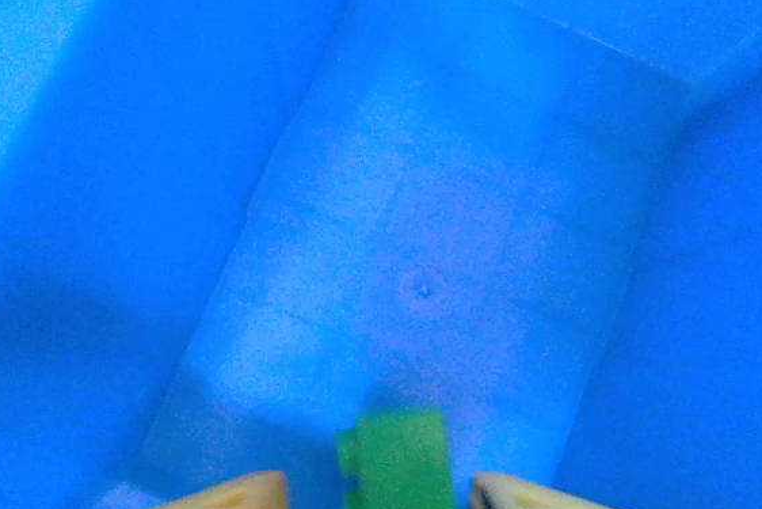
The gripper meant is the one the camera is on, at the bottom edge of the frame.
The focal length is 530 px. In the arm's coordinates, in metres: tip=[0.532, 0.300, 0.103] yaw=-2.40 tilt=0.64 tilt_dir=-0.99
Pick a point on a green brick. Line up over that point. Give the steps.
Green brick: pixel (402, 487)
Where the gripper would land: (361, 471)
Error right in the image ≈ 0.010 m
Error up in the image ≈ -0.004 m
Image right, in the arm's axes = (cos(yaw), sin(yaw)) = (cos(-2.40), sin(-2.40)) = (-0.737, -0.675)
Image up, in the arm's axes = (-sin(yaw), cos(yaw)) = (0.675, -0.737)
Move = error right × image right + error up × image up = 0.010 × (-0.737, -0.675) + (-0.004) × (0.675, -0.737) = (-0.010, -0.004) m
New position = tip + move = (0.532, 0.300) + (-0.010, -0.004) = (0.522, 0.296) m
Distance to move = √((-0.010)² + (-0.004)²) = 0.011 m
Lined up before the move (within 0.02 m)? 0.011 < 0.02, so yes
